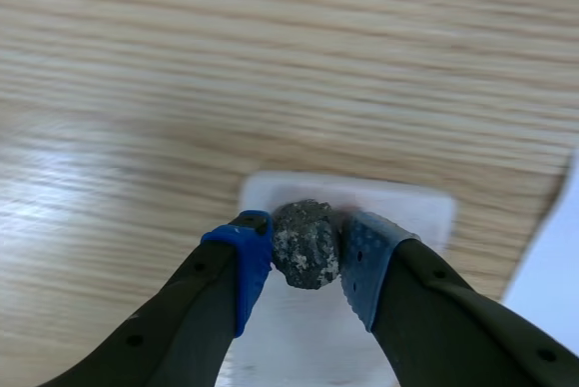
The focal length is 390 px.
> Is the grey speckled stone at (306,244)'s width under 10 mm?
no
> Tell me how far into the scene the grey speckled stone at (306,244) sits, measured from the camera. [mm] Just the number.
128
